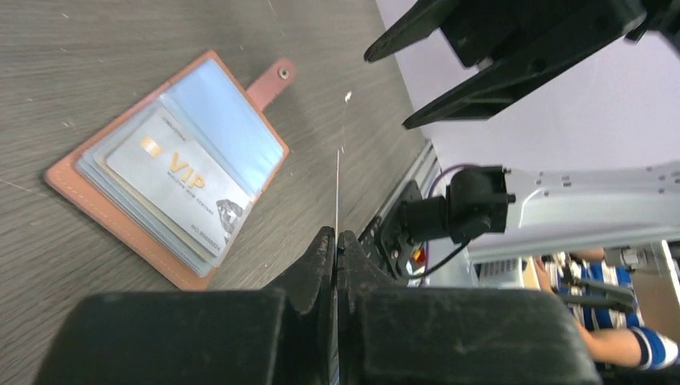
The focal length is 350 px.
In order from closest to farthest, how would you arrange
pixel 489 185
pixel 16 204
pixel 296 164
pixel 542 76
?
1. pixel 16 204
2. pixel 542 76
3. pixel 296 164
4. pixel 489 185

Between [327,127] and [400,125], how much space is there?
10.05 inches

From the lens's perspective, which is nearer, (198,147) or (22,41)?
(22,41)

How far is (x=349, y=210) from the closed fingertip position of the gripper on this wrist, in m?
0.252

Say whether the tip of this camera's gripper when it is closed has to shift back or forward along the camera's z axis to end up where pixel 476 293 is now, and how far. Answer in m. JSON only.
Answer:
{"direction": "back", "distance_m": 0.115}

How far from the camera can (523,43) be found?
0.219 metres

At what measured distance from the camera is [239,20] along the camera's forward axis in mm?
310

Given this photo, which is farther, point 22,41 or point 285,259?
point 285,259

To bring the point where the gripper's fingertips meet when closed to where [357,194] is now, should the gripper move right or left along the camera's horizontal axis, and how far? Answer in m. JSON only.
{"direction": "right", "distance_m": 0.024}

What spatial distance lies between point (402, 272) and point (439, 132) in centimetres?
40.6

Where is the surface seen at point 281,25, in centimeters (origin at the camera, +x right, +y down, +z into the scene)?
(-6.1, -18.0, 36.6)

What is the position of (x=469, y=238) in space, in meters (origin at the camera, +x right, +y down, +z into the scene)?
(0.167, 0.056, 0.444)

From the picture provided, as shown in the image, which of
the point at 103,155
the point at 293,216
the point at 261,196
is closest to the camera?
the point at 103,155

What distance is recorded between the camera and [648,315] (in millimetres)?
964

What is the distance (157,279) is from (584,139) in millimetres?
737

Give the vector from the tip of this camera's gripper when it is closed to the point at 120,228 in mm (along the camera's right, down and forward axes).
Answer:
(-112, 0, 31)

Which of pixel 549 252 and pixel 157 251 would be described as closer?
pixel 157 251

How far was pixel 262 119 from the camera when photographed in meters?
0.298

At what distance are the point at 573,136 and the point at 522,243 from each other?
25.0 centimetres

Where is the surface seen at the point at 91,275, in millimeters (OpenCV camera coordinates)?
(-124, 40, 171)

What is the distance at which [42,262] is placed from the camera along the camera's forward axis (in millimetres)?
156

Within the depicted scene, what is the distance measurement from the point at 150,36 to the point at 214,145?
8.2 centimetres

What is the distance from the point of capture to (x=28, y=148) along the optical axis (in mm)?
161

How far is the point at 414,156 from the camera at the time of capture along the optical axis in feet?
2.147

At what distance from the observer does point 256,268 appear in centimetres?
26.3

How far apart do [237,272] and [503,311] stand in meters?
0.237

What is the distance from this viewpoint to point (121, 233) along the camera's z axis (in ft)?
0.589
